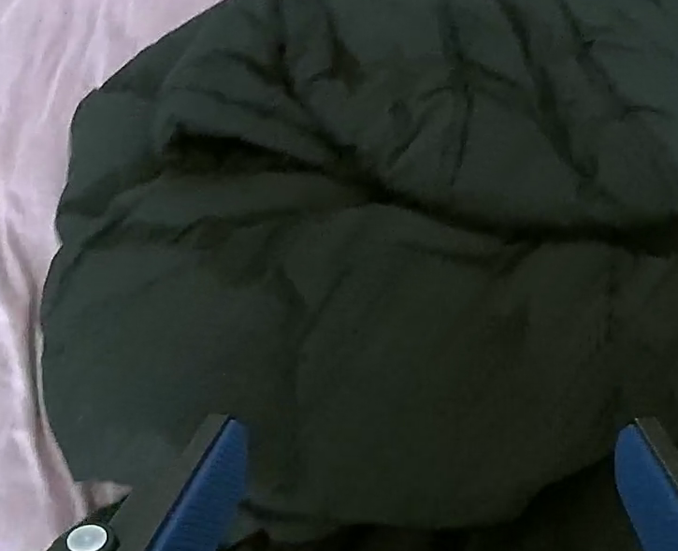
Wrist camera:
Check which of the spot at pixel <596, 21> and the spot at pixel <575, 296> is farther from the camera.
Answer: the spot at pixel <596, 21>
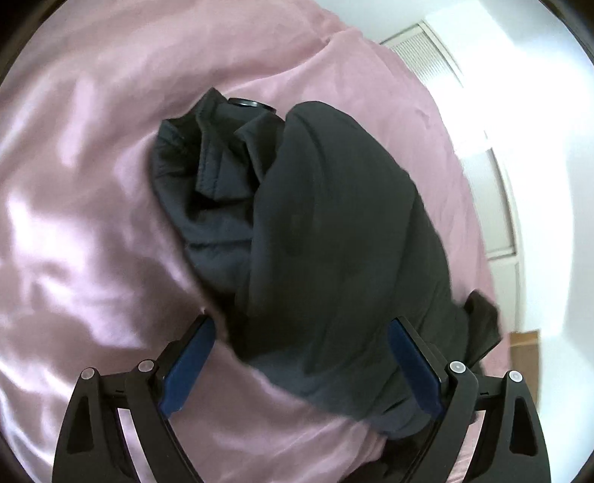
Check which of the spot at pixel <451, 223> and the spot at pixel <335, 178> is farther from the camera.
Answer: the spot at pixel <451, 223>
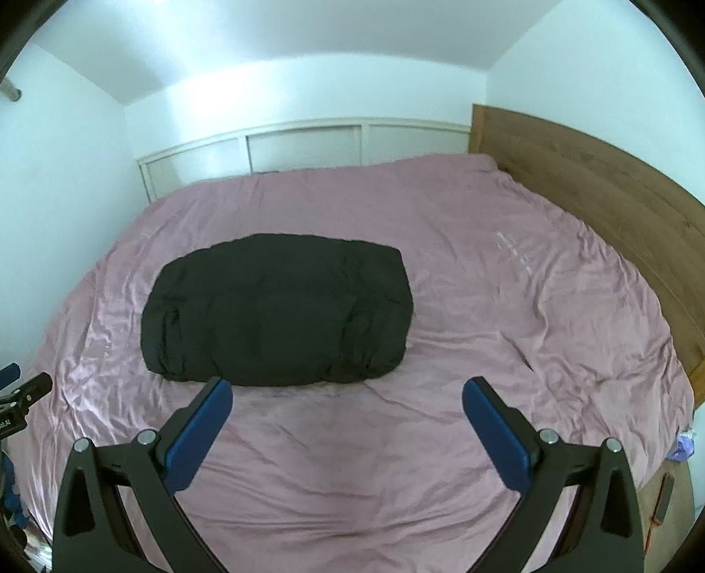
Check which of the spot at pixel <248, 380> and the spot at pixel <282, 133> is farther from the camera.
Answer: the spot at pixel <282, 133>
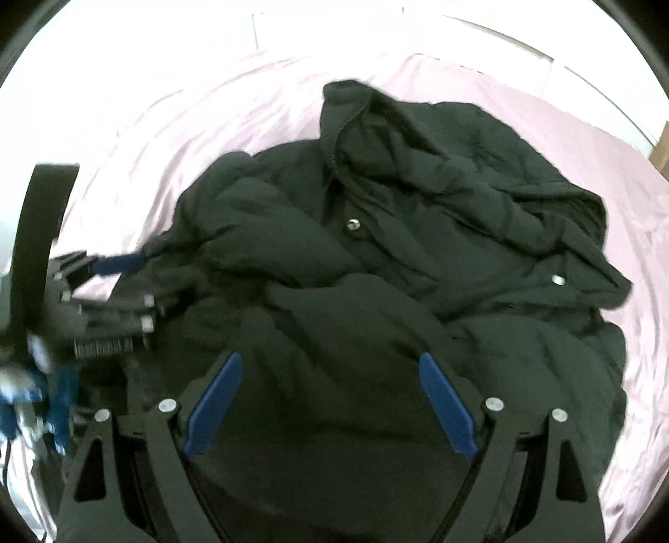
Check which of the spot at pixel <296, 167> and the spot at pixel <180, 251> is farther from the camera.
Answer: the spot at pixel <296, 167>
